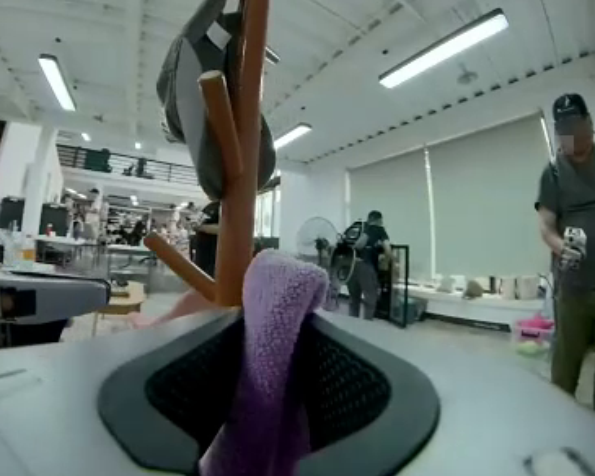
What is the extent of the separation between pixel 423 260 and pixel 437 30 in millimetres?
2925

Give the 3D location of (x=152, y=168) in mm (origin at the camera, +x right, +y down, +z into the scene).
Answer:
(-2786, -1256, 4130)

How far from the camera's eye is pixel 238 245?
207 millimetres

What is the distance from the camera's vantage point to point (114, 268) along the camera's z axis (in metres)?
3.60

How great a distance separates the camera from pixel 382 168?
4062mm

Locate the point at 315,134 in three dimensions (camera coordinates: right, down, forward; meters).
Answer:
(0.322, -1.716, 3.879)

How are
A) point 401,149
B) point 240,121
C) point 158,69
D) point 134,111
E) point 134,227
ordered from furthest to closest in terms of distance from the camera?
1. point 134,227
2. point 401,149
3. point 134,111
4. point 158,69
5. point 240,121

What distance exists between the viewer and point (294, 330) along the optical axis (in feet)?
0.29

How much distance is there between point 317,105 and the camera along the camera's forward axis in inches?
115.83

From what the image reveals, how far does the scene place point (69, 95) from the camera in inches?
77.71

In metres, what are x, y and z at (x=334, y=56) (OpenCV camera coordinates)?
(0.408, -1.763, 2.017)

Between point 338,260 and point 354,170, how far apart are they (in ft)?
7.86

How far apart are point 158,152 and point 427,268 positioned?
16.069ft

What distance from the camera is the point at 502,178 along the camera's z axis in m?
2.55

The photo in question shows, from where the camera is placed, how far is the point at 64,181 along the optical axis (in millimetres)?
3445

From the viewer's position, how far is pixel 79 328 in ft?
6.13

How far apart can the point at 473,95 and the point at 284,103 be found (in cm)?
249.4

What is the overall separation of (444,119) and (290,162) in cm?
304.7

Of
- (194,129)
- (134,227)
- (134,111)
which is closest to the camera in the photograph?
(194,129)

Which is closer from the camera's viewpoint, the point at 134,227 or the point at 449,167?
the point at 449,167

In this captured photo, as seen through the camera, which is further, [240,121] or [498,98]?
[498,98]

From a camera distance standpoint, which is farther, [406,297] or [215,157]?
[406,297]

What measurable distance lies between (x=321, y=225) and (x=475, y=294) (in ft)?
7.18
